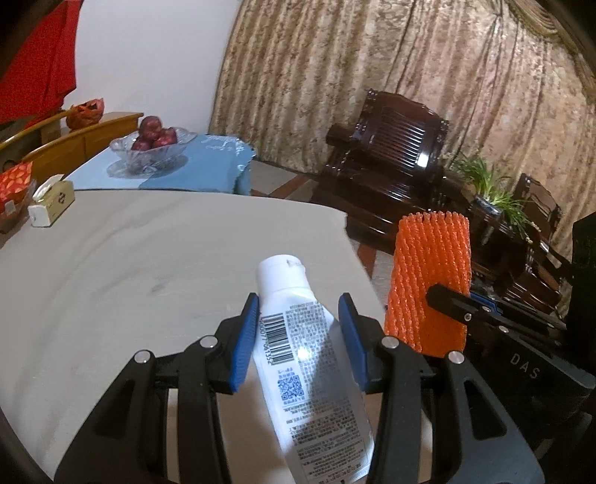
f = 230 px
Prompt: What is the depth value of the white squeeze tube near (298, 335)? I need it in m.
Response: Maybe 0.097m.

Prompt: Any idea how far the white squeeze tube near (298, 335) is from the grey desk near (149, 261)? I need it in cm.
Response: My estimate is 29.8cm.

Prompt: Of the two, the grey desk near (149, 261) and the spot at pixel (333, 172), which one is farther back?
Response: The farther one is the spot at pixel (333, 172).

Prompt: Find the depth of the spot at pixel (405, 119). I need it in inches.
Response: It's roughly 58.3in from the lens.

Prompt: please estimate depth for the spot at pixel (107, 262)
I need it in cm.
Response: The depth is 26.2cm.

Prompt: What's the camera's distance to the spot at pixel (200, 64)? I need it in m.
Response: I'd say 1.543m.

